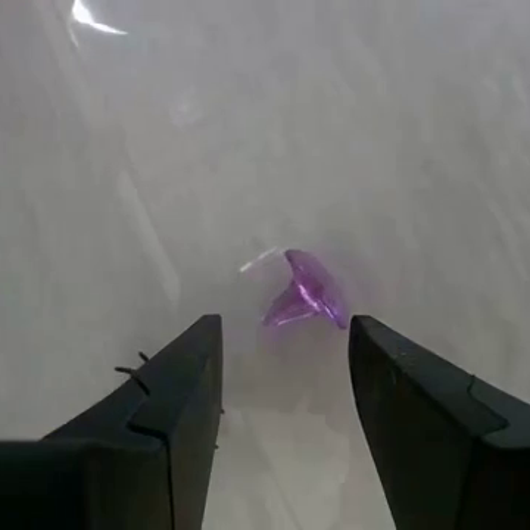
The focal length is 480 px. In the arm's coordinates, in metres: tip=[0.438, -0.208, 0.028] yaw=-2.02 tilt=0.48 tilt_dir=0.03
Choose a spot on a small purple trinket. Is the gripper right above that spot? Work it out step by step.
Small purple trinket: pixel (311, 296)
Where the gripper would land: (310, 337)
Gap right in the picture ≈ 0.001 m
Gap up in the picture ≈ 0.011 m
Picture right, in the arm's axes = (cos(yaw), sin(yaw)) = (cos(-2.02), sin(-2.02)) = (-0.434, -0.901)
Picture up, in the arm's axes = (-sin(yaw), cos(yaw)) = (0.901, -0.434)
Move = gap right × picture right + gap up × picture up = 0.001 × (-0.434, -0.901) + 0.011 × (0.901, -0.434) = (0.009, -0.006) m
New position = tip + move = (0.438, -0.208) + (0.009, -0.006) = (0.447, -0.214) m
Distance to move = √(0.009² + (-0.006)²) = 0.011 m
Lined up (within 0.02 m)? 0.011 < 0.02, so yes
